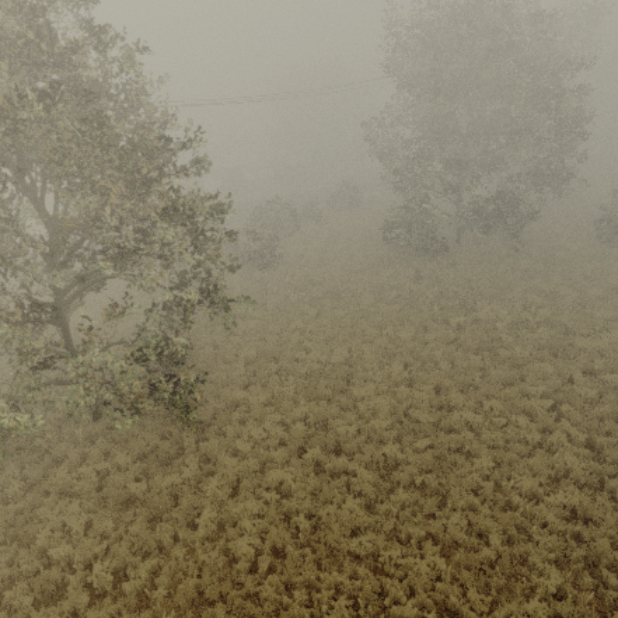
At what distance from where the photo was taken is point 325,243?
33068 mm

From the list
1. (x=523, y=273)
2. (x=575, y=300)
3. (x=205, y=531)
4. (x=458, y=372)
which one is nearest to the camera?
(x=205, y=531)

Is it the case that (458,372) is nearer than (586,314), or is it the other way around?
(458,372)

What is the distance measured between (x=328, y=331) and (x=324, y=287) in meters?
4.83

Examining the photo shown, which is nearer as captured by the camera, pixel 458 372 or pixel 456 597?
pixel 456 597

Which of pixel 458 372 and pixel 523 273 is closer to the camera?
pixel 458 372

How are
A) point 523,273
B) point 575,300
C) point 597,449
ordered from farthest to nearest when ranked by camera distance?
point 523,273
point 575,300
point 597,449

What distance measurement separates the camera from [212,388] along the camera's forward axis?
17.1 metres

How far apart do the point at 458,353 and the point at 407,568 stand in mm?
9701

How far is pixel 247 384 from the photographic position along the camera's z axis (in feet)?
58.2

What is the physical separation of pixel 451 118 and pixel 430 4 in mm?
6886

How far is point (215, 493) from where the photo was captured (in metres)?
12.6

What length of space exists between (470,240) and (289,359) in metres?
18.8

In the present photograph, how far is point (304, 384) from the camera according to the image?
1743cm

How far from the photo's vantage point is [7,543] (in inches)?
441

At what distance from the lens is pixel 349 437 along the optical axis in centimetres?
1464

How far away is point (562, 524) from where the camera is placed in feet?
38.0

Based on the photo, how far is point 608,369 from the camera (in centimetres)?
1707

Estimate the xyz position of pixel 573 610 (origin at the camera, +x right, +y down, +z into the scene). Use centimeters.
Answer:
(529, 612, 1007)

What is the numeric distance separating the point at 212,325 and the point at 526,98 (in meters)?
21.3
